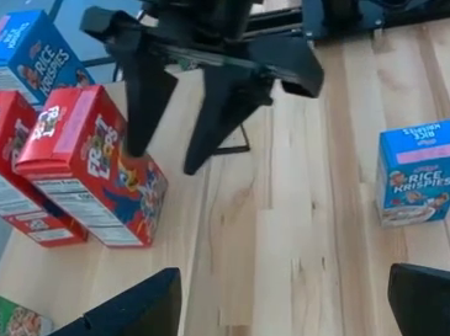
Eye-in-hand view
Is the tool tip left of the red box located at [107, 186]?
Nope.
Check: the blue box located at [424, 152] lies to the left of the end effector?
Nope.
How far does the TCP still need to travel forward to reach the level of the red box located at [107, 186]?
185 mm.
